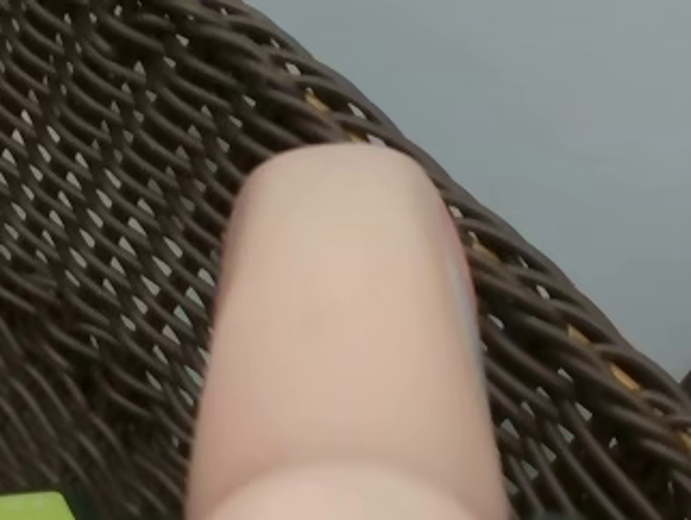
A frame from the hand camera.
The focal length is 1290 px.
Estimate how far from the lens pixel (430,26) is. (Unit: m) Digits only.
0.289
what depth is pixel (179,368) at
(Unit: m) Digits only.
0.297
Given 0.66 meters, is pixel (185,87) nearer the camera than that? True or false?
true
